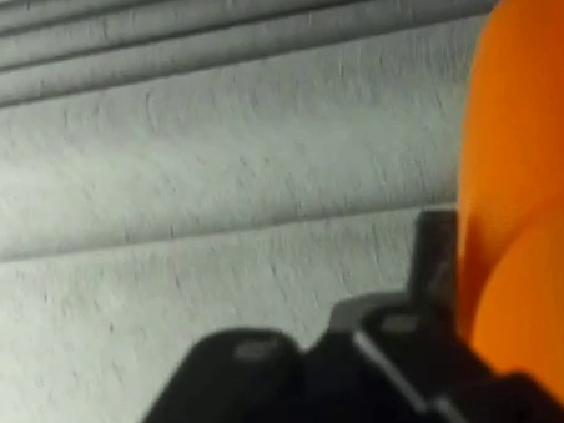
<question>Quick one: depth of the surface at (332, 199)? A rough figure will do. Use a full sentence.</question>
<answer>The surface at (332, 199) appears at a camera distance of 94 cm.</answer>
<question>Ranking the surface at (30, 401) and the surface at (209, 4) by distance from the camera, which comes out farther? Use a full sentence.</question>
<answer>Comparing the surface at (30, 401) with the surface at (209, 4), the object at greater depth is the surface at (30, 401).</answer>
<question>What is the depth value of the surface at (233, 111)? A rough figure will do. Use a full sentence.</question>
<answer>The surface at (233, 111) has a depth from the camera of 94 cm.</answer>
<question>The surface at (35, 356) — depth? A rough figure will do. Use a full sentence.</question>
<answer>The estimated depth of the surface at (35, 356) from the camera is 113 cm.</answer>
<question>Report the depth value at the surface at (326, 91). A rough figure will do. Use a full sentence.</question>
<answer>Seen from the camera, the surface at (326, 91) lies at a depth of 89 cm.</answer>
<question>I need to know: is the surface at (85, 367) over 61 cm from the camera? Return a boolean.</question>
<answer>true</answer>
